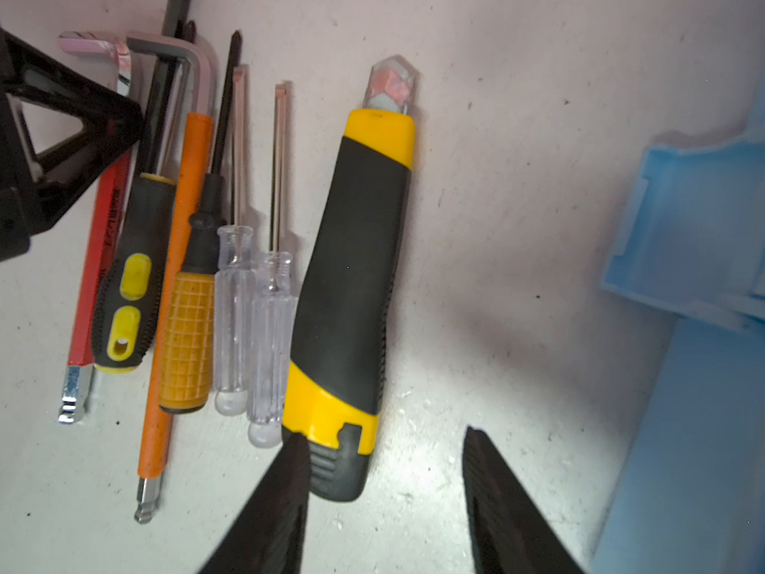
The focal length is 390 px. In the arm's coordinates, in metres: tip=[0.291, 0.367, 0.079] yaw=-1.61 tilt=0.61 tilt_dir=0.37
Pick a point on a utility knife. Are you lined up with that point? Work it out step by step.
Utility knife: at (352, 270)
Going straight down, the gripper lands at: (419, 379)
Error right in the image ≈ -0.024 m
Error up in the image ≈ 0.041 m
Image right, in the arm's axes = (cos(yaw), sin(yaw)) = (cos(-1.61), sin(-1.61)) = (-0.039, -0.999)
Image up, in the arm's axes = (-sin(yaw), cos(yaw)) = (0.999, -0.039)
Move = error right * image right + error up * image up = -0.024 * (-0.039, -0.999) + 0.041 * (0.999, -0.039) = (0.042, 0.022) m
Target = tip + move = (0.291, 0.367) + (0.042, 0.022) = (0.333, 0.389) m
Length of the move = sqrt(0.042^2 + 0.022^2) = 0.047 m
Lined up (within 0.02 m)? 0.047 >= 0.02, so no
